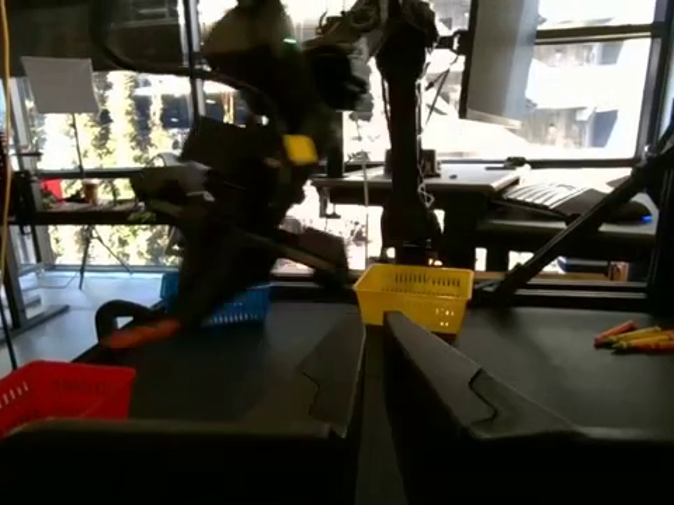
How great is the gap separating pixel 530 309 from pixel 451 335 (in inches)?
6.26

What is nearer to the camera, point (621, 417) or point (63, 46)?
point (621, 417)

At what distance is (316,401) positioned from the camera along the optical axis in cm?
6.3

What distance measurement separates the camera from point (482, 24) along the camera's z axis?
862 millimetres

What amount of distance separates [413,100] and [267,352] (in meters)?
0.400

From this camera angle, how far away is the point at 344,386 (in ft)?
0.224

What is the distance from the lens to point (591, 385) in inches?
18.84

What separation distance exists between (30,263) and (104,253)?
0.592m

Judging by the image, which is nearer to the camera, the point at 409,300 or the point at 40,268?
the point at 409,300

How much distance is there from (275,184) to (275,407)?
269 millimetres

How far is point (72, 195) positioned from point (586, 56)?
3183 mm

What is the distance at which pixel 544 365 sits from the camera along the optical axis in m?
0.517

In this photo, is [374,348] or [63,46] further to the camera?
[63,46]

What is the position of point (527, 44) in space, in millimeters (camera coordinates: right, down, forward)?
(501, -550, 1217)

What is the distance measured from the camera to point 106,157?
3.275m

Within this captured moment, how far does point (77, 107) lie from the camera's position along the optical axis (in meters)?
3.094

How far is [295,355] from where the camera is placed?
1.804 ft

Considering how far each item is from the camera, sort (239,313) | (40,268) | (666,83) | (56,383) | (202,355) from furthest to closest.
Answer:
(40,268) → (666,83) → (239,313) → (202,355) → (56,383)

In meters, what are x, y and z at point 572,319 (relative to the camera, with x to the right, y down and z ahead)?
(0.326, 0.093, 0.642)

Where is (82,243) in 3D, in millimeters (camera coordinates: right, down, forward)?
(-1940, -70, 3359)

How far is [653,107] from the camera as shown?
291.0cm

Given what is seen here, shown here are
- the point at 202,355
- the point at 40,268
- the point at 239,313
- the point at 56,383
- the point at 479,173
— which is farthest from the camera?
the point at 40,268

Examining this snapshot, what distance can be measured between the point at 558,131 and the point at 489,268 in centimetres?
241.6
